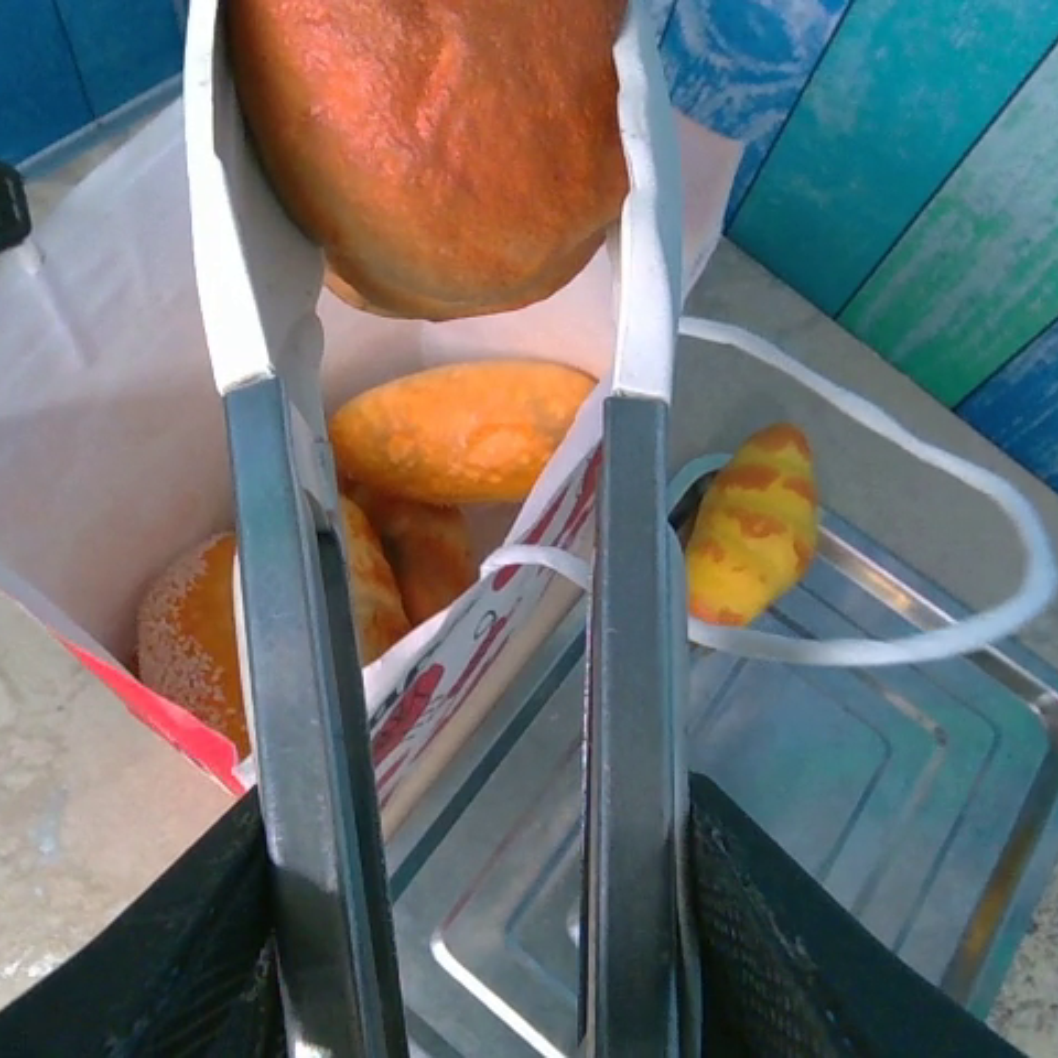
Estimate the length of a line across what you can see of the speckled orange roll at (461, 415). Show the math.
True size ≈ 5.5 cm
Edges: (460, 363), (465, 500)
Apparent size = √((465 − 460)² + (500 − 363)²) = 137 px
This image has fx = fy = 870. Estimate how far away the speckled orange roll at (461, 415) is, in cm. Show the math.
Distance = focal length × true size / apparent size = 870 × 5.5 / 137 = 34.9 cm
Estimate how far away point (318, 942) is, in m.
0.078
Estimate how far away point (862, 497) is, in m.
0.502
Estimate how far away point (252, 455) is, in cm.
9.1
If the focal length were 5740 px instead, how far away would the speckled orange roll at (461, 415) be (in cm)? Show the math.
Distance = focal length × true size / apparent size = 5740 × 5.5 / 137 = 230.4 cm
